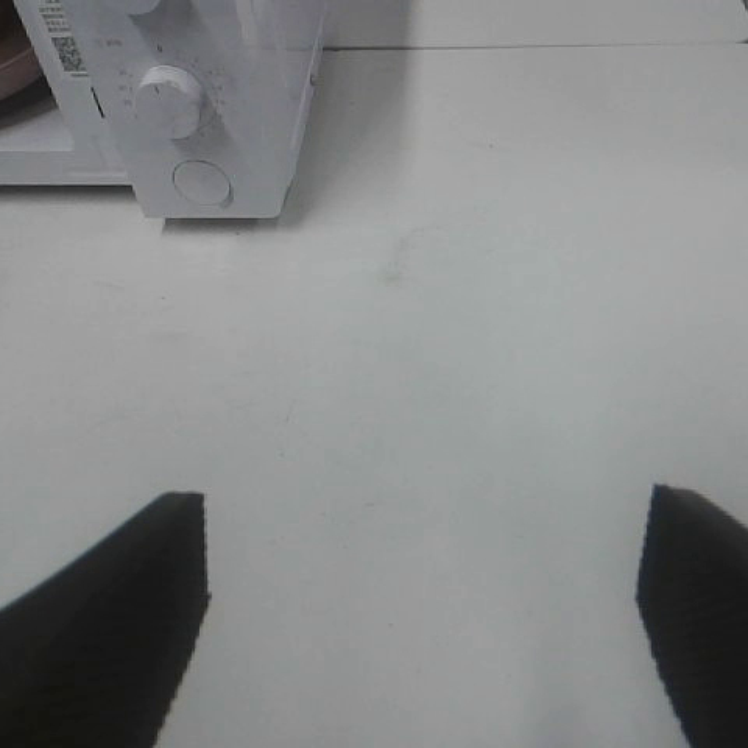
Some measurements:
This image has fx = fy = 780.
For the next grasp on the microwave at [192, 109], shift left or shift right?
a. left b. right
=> a. left
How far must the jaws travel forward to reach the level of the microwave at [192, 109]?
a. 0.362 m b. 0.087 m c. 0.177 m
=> a. 0.362 m
